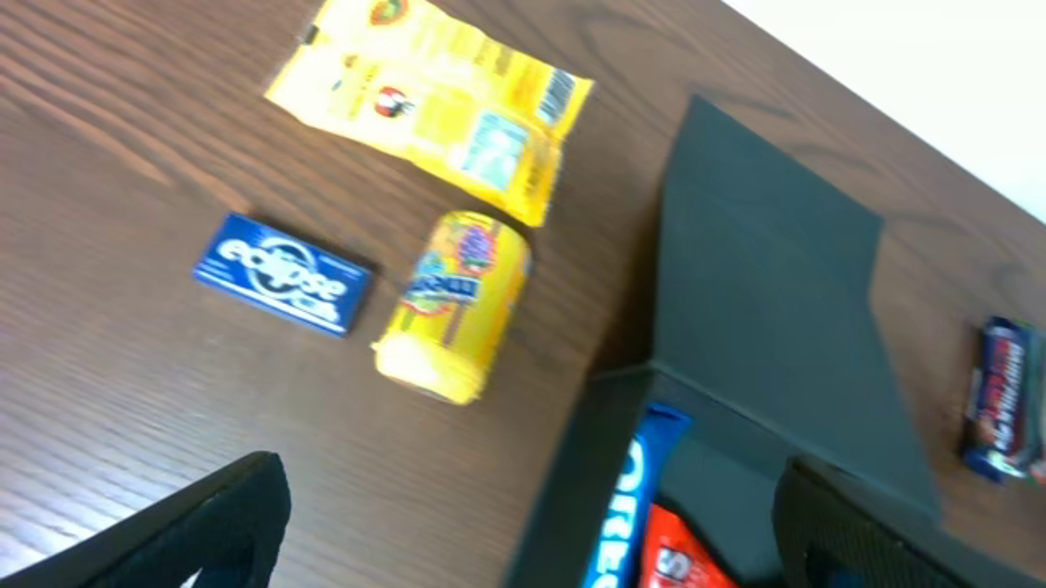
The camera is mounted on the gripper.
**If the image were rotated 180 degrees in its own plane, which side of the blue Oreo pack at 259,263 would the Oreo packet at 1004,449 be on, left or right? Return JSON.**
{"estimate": "left"}

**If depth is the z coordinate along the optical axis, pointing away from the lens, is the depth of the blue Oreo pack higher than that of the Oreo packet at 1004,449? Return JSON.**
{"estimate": "no"}

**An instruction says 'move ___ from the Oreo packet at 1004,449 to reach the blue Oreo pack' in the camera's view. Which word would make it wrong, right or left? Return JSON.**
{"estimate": "right"}

